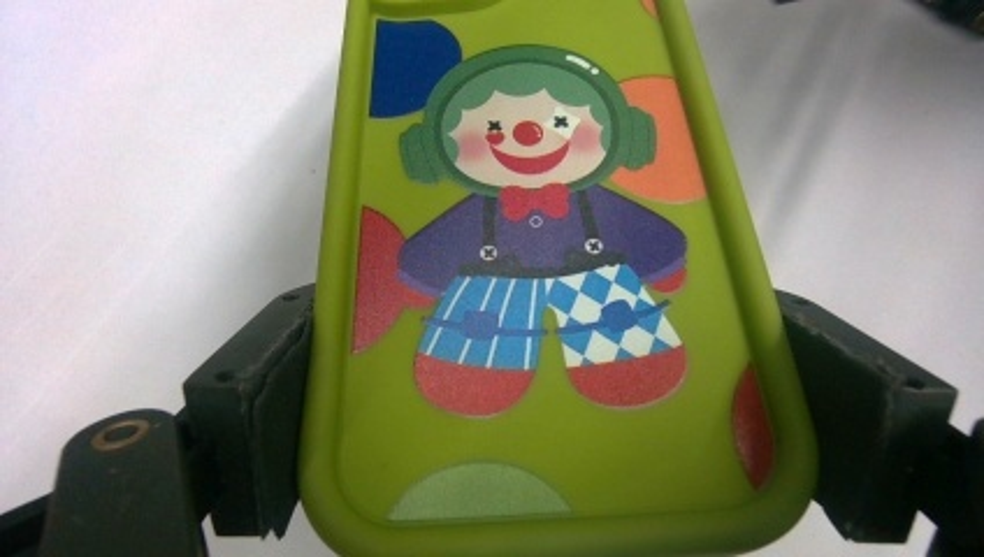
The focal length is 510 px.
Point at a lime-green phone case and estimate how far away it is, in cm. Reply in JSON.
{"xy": [555, 411], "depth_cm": 7.0}
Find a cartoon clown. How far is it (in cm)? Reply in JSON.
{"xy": [544, 244], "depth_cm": 8.1}
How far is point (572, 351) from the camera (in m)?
0.07
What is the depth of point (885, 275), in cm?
19.4
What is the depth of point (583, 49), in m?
0.10
